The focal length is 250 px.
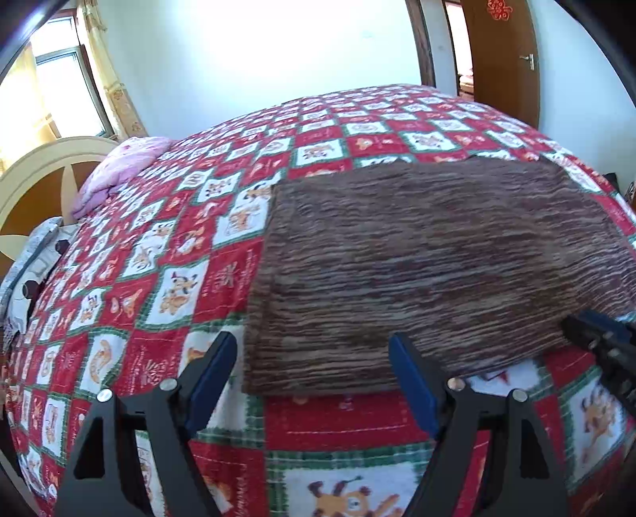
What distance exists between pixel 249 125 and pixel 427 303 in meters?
0.836

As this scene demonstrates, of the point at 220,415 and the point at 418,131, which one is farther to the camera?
the point at 418,131

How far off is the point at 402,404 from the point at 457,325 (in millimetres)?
58

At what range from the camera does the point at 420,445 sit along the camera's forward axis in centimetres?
9.3

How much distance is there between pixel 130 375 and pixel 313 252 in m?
0.200

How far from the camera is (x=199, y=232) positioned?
30.0 cm

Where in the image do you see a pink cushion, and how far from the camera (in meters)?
(119,171), 0.793 meters

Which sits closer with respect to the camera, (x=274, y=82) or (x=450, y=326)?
(x=450, y=326)

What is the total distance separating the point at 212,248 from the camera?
0.865 feet

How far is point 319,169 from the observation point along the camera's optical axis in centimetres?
32.1

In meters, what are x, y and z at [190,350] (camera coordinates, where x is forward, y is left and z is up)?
(0.166, 0.093, -0.061)

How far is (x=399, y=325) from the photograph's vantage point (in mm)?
139

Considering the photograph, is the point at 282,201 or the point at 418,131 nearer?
the point at 282,201

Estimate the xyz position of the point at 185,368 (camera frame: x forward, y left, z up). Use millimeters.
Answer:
(79, 48, -37)

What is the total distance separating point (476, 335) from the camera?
0.393 feet

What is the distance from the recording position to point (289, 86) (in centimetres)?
160.5

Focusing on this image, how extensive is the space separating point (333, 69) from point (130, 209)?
6.420 ft

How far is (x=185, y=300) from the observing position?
0.703 feet
